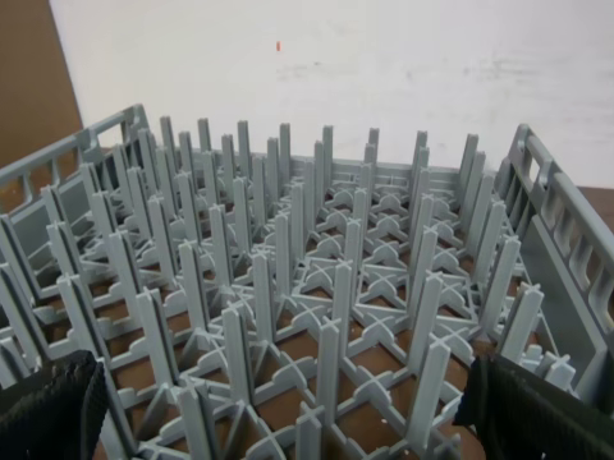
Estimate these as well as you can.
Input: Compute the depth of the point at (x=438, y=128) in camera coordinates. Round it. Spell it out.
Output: fifty-seven centimetres
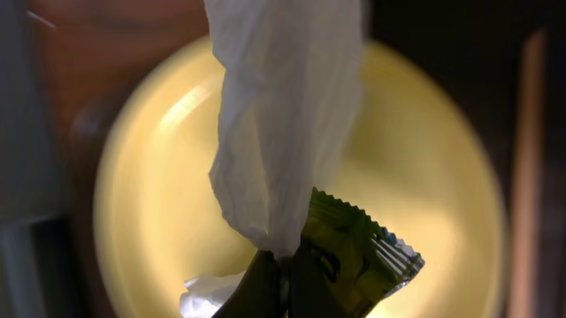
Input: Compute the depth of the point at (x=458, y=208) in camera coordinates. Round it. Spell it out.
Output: twelve centimetres
